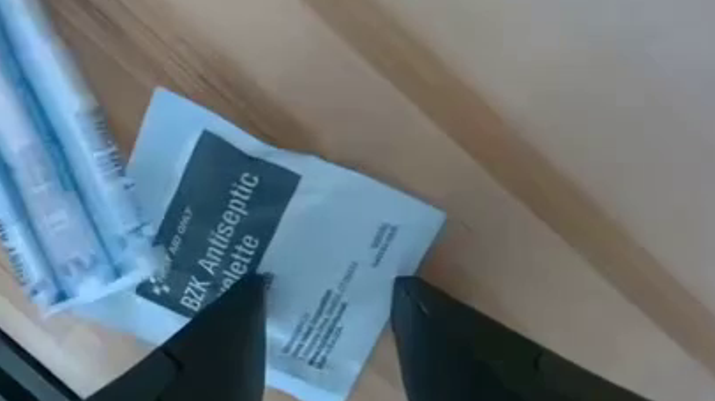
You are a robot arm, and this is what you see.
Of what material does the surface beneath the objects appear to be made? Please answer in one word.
Wood
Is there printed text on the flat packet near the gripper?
Yes, there is printed text on the packet.
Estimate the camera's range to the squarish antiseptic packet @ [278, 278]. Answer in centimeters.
10.5
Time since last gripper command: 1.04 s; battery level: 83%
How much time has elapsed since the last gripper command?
1.04 seconds
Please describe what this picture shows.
Two black gripper fingers are positioned over a pale antiseptic packet, with several slender bluish wrapped items lying to its left on a light brown surface.
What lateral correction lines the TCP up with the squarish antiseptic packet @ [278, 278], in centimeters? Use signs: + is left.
1.1
